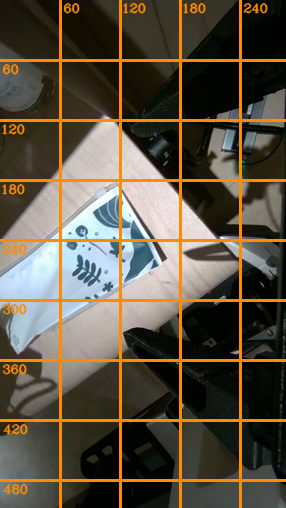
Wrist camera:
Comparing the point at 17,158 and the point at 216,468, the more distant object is the point at 216,468.
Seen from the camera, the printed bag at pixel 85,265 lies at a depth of 290 millimetres.
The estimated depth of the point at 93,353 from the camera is 320 millimetres.
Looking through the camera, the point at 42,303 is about 324 millimetres away.
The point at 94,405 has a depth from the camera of 1439 millimetres.
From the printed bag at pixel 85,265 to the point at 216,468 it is 316 millimetres.
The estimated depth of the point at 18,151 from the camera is 278 millimetres.
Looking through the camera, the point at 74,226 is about 281 millimetres away.
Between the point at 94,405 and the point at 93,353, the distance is 1354 millimetres.
